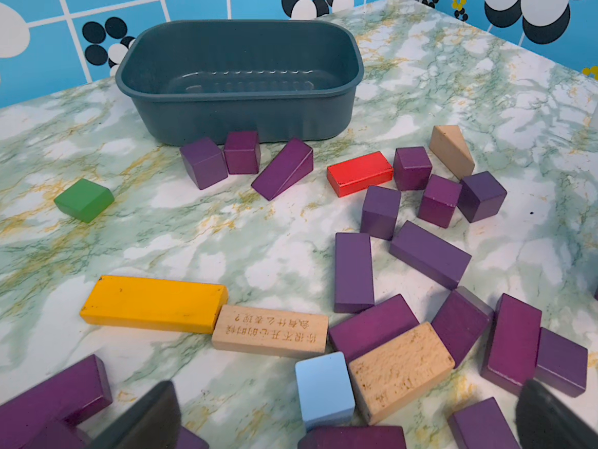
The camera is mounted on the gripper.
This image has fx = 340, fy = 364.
Q1. Distance from camera to the spot at pixel (131,140): does it exceed 18 cm?
A1. yes

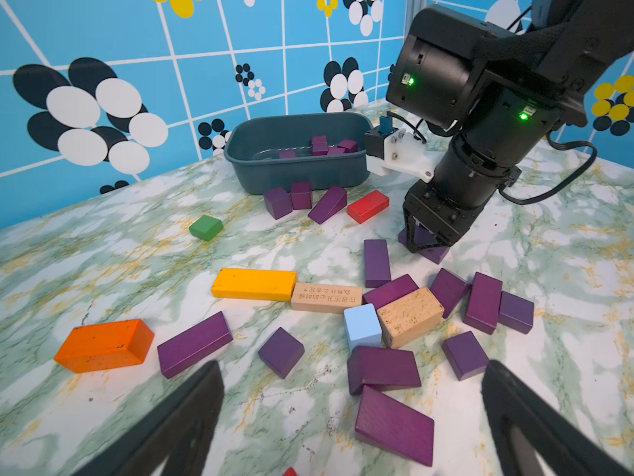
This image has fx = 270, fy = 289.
Q2. Distance from camera to the spot at pixel (409,346): does it exceed 40 cm?
A2. no

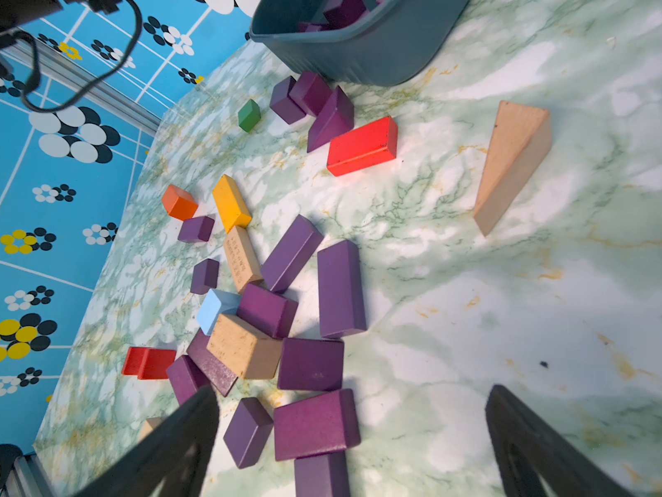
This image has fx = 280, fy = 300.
Q3. Distance from camera to the spot at pixel (236,221): does it exceed 20 cm?
A3. yes

